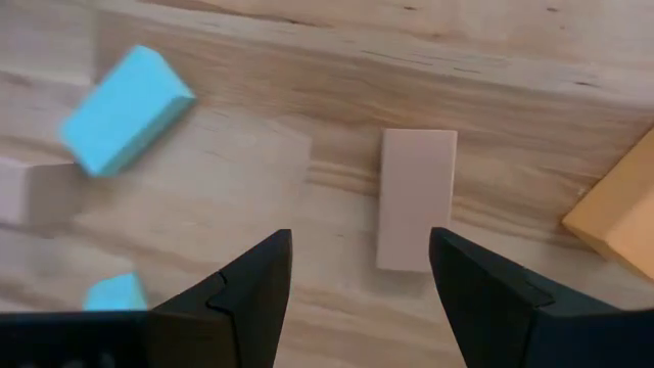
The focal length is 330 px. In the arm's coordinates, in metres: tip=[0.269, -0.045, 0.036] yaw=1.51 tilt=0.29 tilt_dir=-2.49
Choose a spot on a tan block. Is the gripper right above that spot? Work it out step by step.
Tan block: at (418, 199)
Spot straight below the gripper: (376, 209)
Offset right in the picture ≈ 0.019 m
Offset up in the picture ≈ 0.006 m
Picture right, in the arm's axes = (cos(yaw), sin(yaw)) = (cos(1.51), sin(1.51)) = (0.061, 0.998)
Picture up, in the arm's axes = (-sin(yaw), cos(yaw)) = (-0.998, 0.061)
Move = offset right × picture right + offset up × picture up = 0.019 × (0.061, 0.998) + 0.006 × (-0.998, 0.061) = (-0.005, 0.019) m
Target = tip + move = (0.269, -0.045) + (-0.005, 0.019) = (0.264, -0.026) m
Distance to move = √((-0.005)² + 0.019²) = 0.01965 m
Lined up (within 0.02 m)? 0.01965 < 0.02, so yes
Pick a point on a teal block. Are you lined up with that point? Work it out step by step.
Teal block: at (125, 110)
Spot straight below the gripper: (376, 209)
Offset right in the picture ≈ -0.117 m
Offset up in the picture ≈ 0.046 m
Picture right, in the arm's axes = (cos(yaw), sin(yaw)) = (cos(1.51), sin(1.51)) = (0.061, 0.998)
Picture up, in the arm's axes = (-sin(yaw), cos(yaw)) = (-0.998, 0.061)
Move = offset right × picture right + offset up × picture up = -0.117 × (0.061, 0.998) + 0.046 × (-0.998, 0.061) = (-0.053, -0.114) m
Target = tip + move = (0.269, -0.045) + (-0.053, -0.114) = (0.216, -0.159) m
Distance to move = √((-0.053)² + (-0.114)²) = 0.126 m
Lined up (within 0.02 m)? 0.126 ≥ 0.02, so no
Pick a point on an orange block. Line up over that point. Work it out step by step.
Orange block: at (618, 209)
Spot straight below the gripper: (376, 209)
Offset right in the picture ≈ 0.088 m
Offset up in the picture ≈ 0.009 m
Picture right, in the arm's axes = (cos(yaw), sin(yaw)) = (cos(1.51), sin(1.51)) = (0.061, 0.998)
Picture up, in the arm's axes = (-sin(yaw), cos(yaw)) = (-0.998, 0.061)
Move = offset right × picture right + offset up × picture up = 0.088 × (0.061, 0.998) + 0.009 × (-0.998, 0.061) = (-0.004, 0.088) m
Target = tip + move = (0.269, -0.045) + (-0.004, 0.088) = (0.265, 0.043) m
Distance to move = √((-0.004)² + 0.088²) = 0.088 m
Lined up to begin with (within 0.02 m)? 0.088 ≥ 0.02, so no
